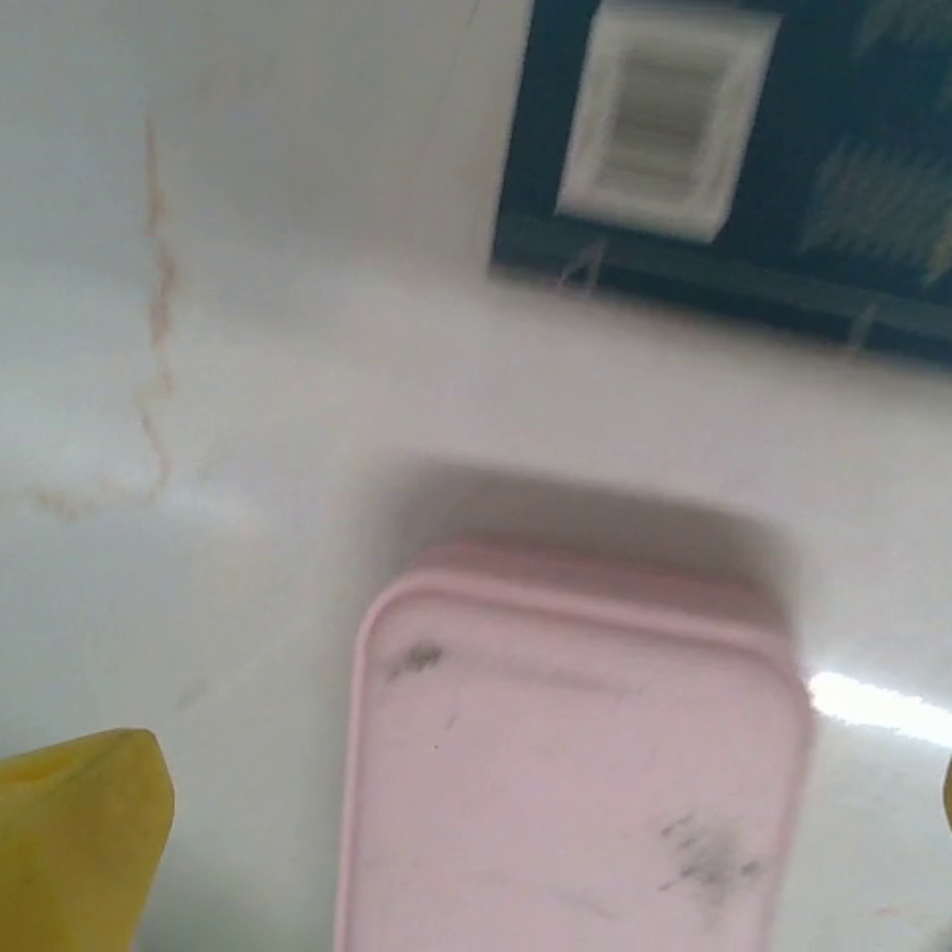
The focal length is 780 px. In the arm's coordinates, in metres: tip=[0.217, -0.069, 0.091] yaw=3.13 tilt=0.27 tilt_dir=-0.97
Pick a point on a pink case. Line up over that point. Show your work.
Pink case: pixel (584, 732)
Going straight down, the gripper lands at: (596, 606)
Offset right in the image ≈ -0.002 m
Offset up in the image ≈ -0.025 m
Image right, in the arm's axes = (cos(yaw), sin(yaw)) = (cos(3.13), sin(3.13)) = (-1.000, 0.012)
Image up, in the arm's axes = (-sin(yaw), cos(yaw)) = (-0.012, -1.000)
Move = offset right · image right + offset up · image up = -0.002 · (-1.000, 0.012) + (-0.025) · (-0.012, -1.000) = (0.002, 0.025) m
Goal = tip + move = (0.217, -0.069) + (0.002, 0.025) = (0.219, -0.044) m
Distance to move = √(0.002² + 0.025²) = 0.025 m
Lined up before moving (within 0.02 m)? 0.025 ≥ 0.02, so no
